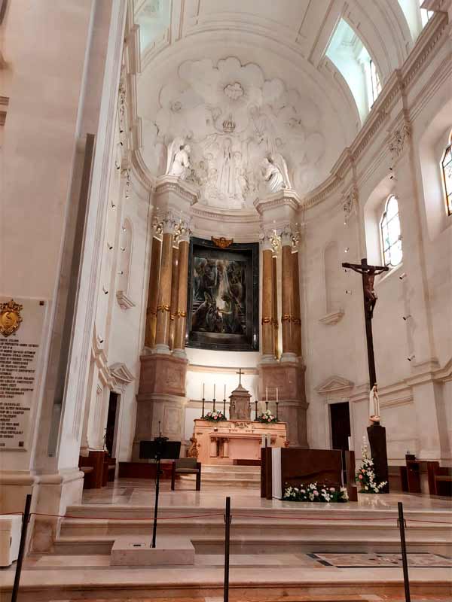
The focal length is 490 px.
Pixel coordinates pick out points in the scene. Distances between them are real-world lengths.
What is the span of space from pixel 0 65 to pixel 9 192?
211 cm

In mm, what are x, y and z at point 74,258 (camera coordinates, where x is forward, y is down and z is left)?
(5719, -501, 1776)

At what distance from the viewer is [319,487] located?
7.57m

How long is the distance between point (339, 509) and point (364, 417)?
8.23 metres

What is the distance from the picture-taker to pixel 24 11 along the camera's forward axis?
6.60 metres

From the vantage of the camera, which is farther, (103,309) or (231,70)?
(231,70)

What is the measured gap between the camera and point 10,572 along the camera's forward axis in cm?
407

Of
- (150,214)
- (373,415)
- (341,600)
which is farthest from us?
(150,214)

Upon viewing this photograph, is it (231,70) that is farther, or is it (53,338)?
(231,70)

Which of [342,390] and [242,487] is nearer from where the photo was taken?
[242,487]

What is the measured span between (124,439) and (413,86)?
1266 cm

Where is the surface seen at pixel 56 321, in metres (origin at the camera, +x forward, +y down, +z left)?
(5.47, 0.23, 1.90)

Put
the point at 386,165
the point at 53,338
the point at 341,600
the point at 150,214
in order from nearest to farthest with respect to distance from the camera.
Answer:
the point at 341,600
the point at 53,338
the point at 386,165
the point at 150,214

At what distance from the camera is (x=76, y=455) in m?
6.18

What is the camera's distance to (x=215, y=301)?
18031 mm

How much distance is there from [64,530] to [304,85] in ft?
57.2

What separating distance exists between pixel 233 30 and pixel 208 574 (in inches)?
701

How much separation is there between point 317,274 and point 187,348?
17.4 ft

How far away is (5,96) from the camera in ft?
21.2

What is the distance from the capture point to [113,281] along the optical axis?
13.2 meters

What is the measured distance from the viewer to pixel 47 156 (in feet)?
19.4

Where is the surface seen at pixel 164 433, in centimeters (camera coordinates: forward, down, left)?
(1503, 411, 190)

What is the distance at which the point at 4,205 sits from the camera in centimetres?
562
